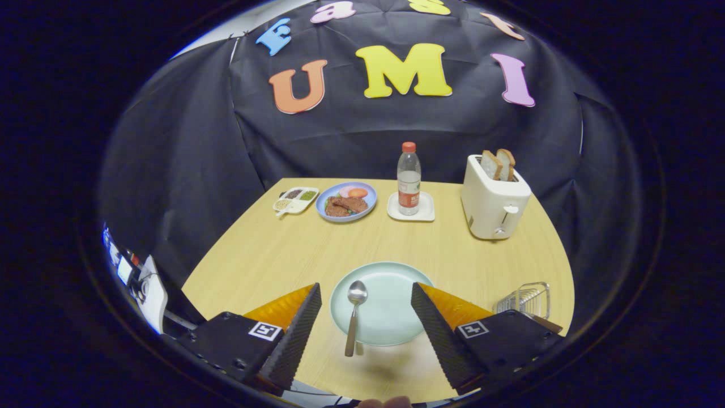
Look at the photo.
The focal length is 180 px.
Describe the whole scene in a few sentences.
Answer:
Two gripper fingers with orange and black parts reach over a light wooden table with a pale green plate and a metal spoon in front. Farther back are a sauce dish, a plate of food, a bottle with a red cap and a white toaster holding bread. Colorful letters hang on a dark cloth behind the table.
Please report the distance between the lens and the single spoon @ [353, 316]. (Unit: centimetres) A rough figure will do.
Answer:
Measured from the camera, the single spoon @ [353, 316] is 27cm away.
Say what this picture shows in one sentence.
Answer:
A fisheye view shows a gripper over a light wooden table set with a plate, a spoon, food, a bottle and a toaster.
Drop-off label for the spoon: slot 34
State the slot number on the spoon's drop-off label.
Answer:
The spoon's drop-off label says slot 34.
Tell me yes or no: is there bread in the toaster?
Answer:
Yes, there is bread sticking out of the toaster.
